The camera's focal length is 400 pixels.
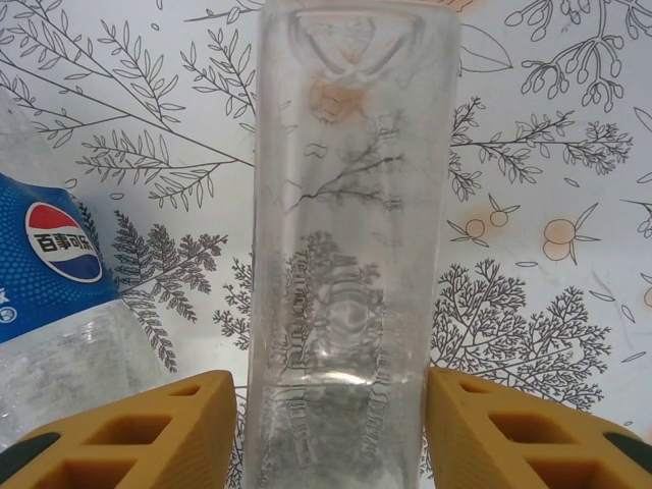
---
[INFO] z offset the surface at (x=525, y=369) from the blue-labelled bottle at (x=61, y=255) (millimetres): 40
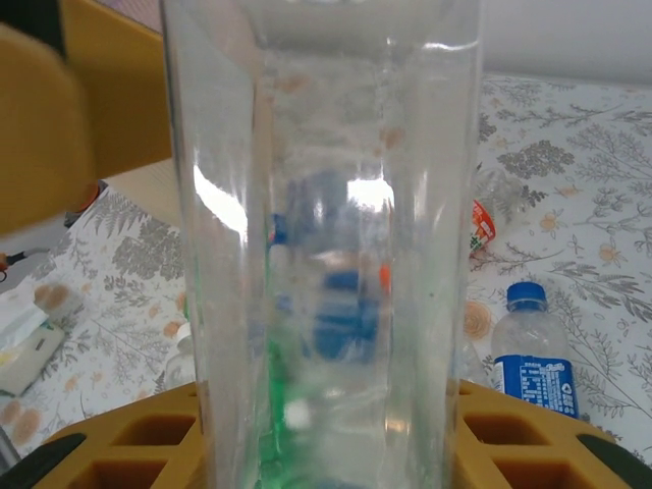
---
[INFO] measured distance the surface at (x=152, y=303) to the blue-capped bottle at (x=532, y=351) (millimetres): 441
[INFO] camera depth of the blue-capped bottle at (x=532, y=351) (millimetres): 295
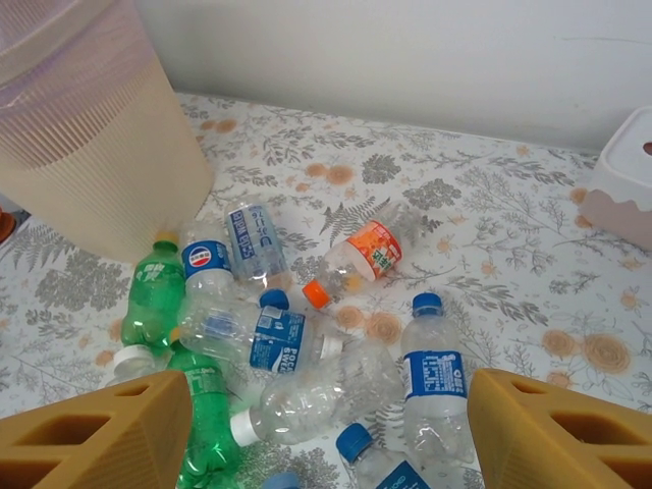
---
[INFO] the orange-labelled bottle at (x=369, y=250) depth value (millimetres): 438
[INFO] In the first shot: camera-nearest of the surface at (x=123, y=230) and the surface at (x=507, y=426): surface at (x=507, y=426)
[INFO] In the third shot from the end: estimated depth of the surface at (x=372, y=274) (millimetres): 86
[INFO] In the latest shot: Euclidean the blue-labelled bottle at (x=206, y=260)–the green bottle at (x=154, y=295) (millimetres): 72
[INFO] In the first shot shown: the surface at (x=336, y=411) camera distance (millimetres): 88
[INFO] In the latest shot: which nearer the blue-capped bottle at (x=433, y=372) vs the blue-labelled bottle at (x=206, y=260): blue-capped bottle
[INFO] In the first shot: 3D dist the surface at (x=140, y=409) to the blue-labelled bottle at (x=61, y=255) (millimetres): 59
